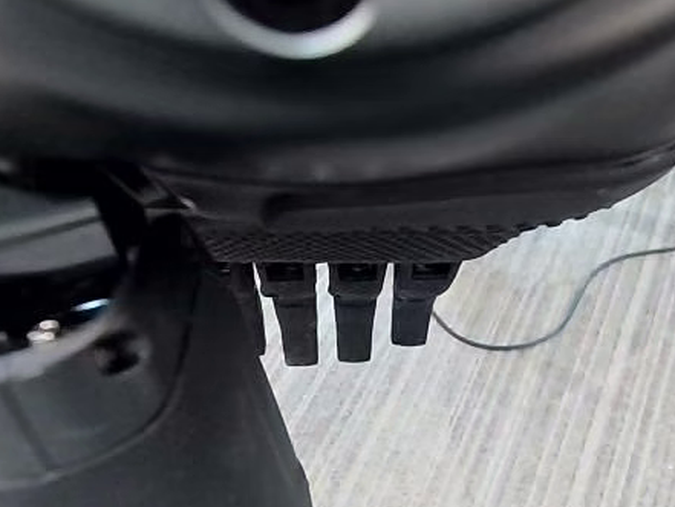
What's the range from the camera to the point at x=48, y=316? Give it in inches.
About 2.2 in.
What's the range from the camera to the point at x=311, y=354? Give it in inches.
About 6.6 in.
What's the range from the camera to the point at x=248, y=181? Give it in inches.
About 2.5 in.
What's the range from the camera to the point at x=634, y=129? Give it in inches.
About 2.5 in.
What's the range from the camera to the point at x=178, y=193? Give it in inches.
About 2.5 in.
